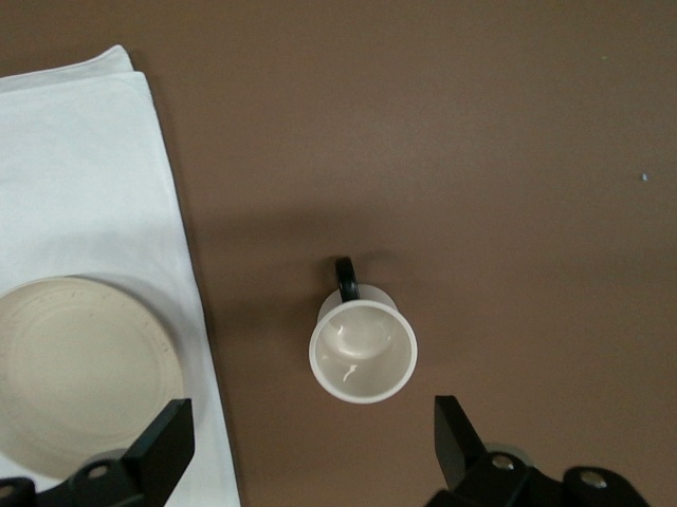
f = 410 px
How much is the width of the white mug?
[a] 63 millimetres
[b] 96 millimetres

b

